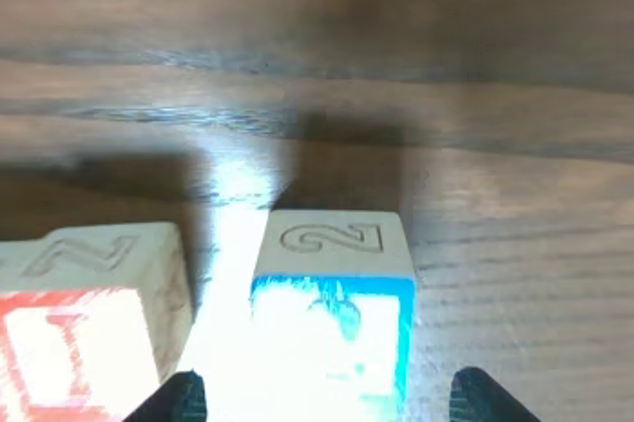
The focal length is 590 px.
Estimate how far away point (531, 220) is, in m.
0.132
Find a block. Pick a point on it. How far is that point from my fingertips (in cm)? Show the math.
Where the fingertips would meet: at (319, 416), depth ≈ 9.5 cm
Block: at (332, 292), depth ≈ 10.4 cm
Ahead = object depth - fingertip depth = 10.4 - 9.5 = 0.9 cm
Right of the fingertips ≈ 0.2 cm
Down from the fingertips ≈ -1.9 cm
Distance = sqrt(ahead^2 + right^2 + down^2) = sqrt(0.9^2 + 0.2^2 + (-1.9)^2) = 2.1 cm
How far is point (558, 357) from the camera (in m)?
0.145
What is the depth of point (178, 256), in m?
0.133
